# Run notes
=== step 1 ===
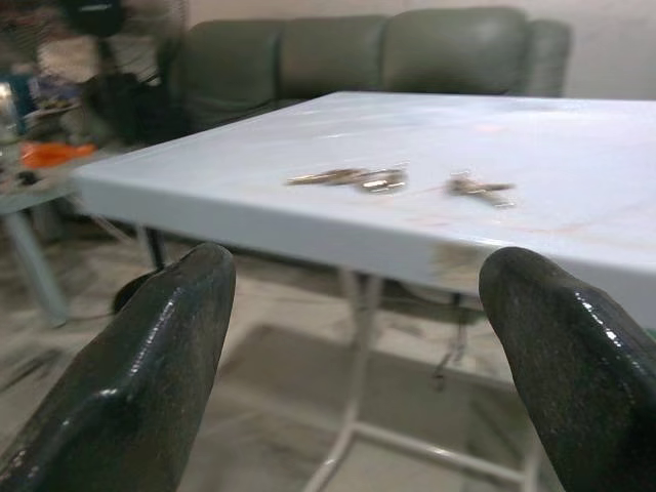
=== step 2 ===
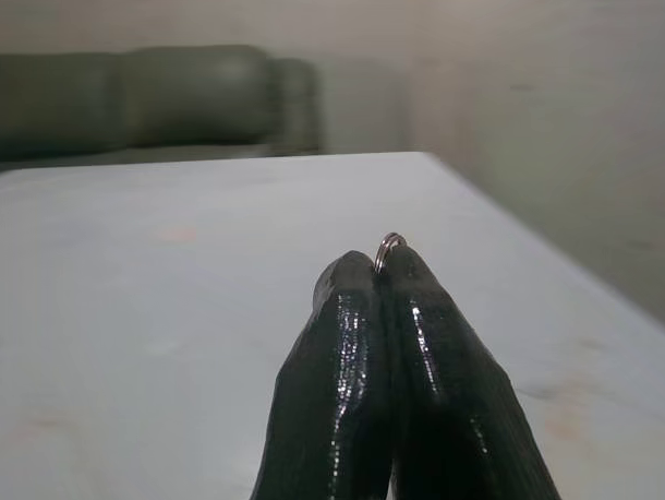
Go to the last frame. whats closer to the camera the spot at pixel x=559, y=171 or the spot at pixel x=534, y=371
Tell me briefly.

The spot at pixel x=534, y=371 is in front.

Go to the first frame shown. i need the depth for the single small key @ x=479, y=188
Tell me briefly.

Roughly 36.0 cm.

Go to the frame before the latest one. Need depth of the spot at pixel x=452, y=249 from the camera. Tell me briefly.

28.3 cm or so.

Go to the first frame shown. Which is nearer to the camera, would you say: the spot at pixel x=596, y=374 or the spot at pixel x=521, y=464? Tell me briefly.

The spot at pixel x=596, y=374 is in front.

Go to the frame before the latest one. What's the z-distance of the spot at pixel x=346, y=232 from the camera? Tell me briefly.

Roughly 31.3 cm from the viewpoint.

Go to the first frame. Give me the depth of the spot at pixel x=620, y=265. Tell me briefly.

Maybe 24.7 cm.

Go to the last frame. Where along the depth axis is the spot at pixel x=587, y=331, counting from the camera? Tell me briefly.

The depth is 26.2 cm.

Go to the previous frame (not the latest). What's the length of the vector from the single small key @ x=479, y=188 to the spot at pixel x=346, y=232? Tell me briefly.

roughly 13.2 cm

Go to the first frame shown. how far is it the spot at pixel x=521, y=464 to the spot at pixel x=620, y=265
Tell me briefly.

Estimated: 81.5 cm.

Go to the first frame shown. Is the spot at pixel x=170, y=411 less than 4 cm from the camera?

Nope.

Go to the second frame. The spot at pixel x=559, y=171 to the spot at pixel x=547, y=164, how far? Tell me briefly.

About 3.3 cm, straight-line.

